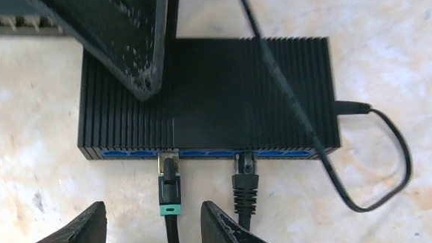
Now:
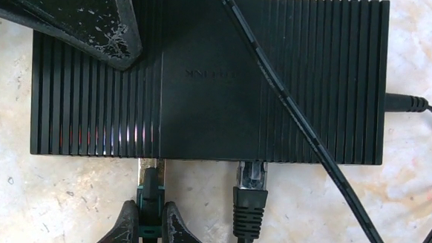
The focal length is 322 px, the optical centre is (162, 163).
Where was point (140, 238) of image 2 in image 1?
on the gripper
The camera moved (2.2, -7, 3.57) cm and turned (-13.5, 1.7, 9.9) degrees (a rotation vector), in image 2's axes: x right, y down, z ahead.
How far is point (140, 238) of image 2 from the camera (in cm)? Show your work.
Same point in image 1: it moves with the camera, so can't triangulate
Depth by eye ≈ 9.9 cm
